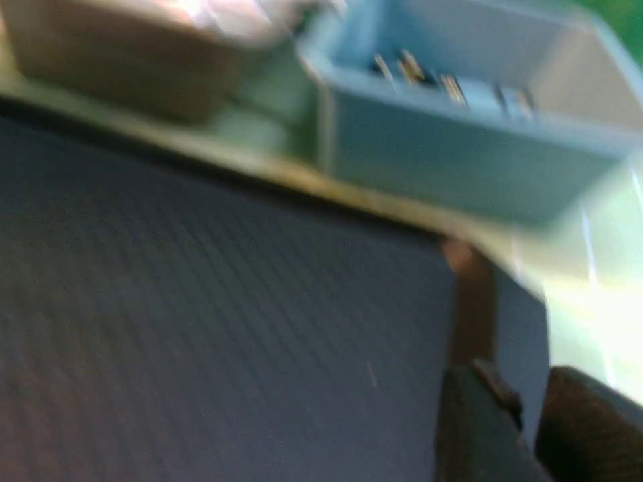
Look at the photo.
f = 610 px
real distance point 189,48 to point 158,266: 14.7 cm
d(point 626,106, point 394,52): 24.0 cm
point 189,48 distance from lens: 38.4 cm
point 394,52 minus point 158,266 depth: 26.8 cm
point 566,20 distance from lens: 54.7 cm
camera range to point 626,106: 42.0 cm
